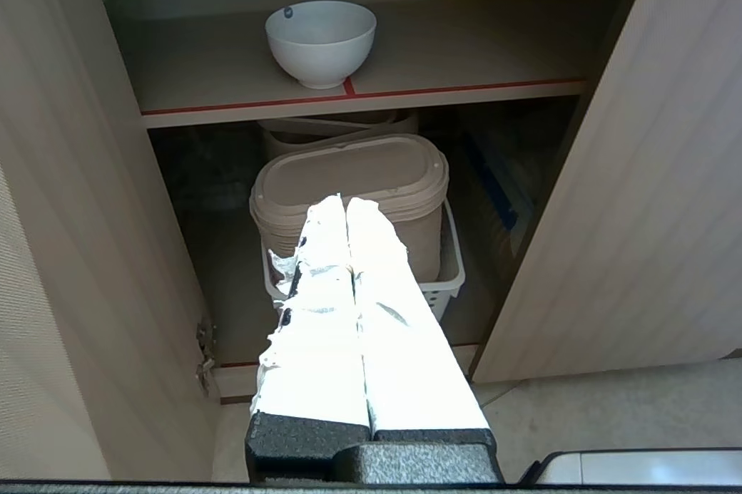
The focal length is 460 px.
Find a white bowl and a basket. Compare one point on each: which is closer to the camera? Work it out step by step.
White bowl: at (319, 29), depth ~ 52.8 cm
Basket: at (439, 289), depth ~ 59.4 cm
Comparison: 52.8 < 59.4
Closer to the camera: white bowl
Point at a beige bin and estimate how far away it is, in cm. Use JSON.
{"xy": [389, 168], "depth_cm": 55.1}
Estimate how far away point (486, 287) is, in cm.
75.3
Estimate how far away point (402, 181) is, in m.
0.533
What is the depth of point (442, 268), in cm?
62.3
